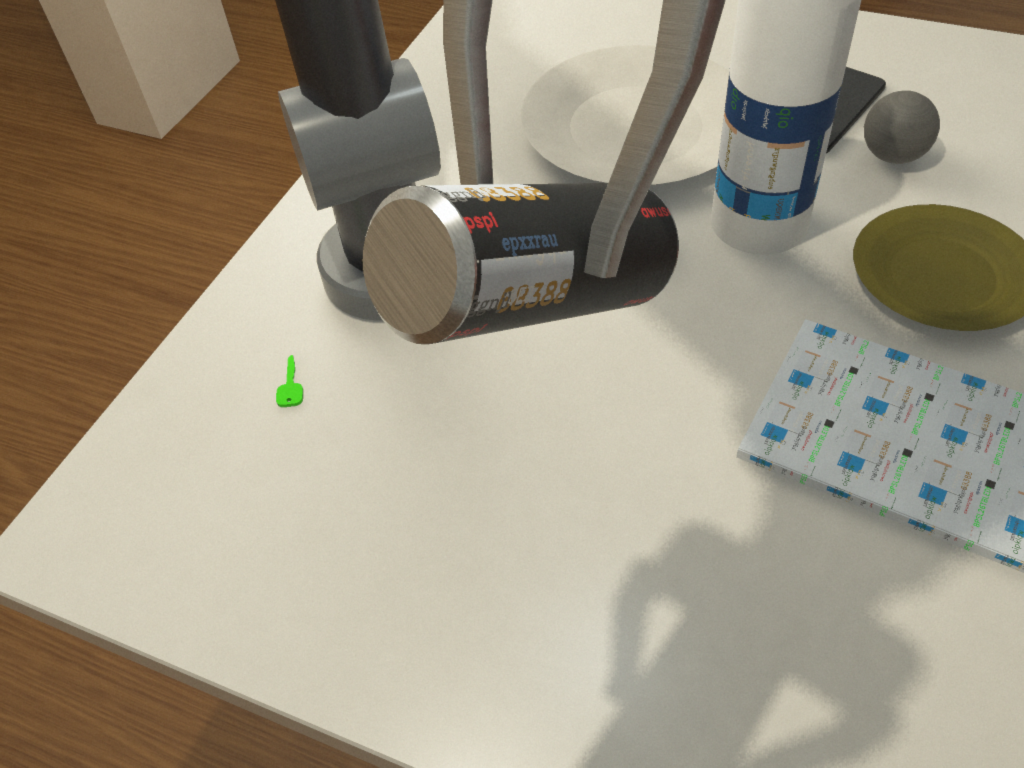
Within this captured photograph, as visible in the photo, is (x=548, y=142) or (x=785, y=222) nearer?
(x=785, y=222)

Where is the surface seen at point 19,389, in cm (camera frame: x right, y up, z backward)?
(-89.9, -1.0, -177.3)

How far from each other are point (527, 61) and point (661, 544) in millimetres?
619

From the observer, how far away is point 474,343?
2.689 feet

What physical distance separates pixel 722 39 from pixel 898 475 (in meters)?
0.592

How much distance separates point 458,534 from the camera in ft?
2.309

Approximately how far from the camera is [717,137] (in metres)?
0.957

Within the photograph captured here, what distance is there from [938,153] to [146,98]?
69.46 inches

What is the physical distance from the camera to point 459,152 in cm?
38.3

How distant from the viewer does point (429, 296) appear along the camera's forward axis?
0.319 meters

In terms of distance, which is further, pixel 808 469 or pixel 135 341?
pixel 135 341

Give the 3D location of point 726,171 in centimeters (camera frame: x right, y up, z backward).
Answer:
(18.2, 18.1, -82.6)

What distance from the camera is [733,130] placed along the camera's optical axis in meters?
0.791

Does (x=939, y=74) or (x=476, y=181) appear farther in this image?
(x=939, y=74)

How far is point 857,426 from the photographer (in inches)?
28.67

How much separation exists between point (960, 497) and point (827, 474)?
0.091 metres

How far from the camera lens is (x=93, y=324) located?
6.124 ft

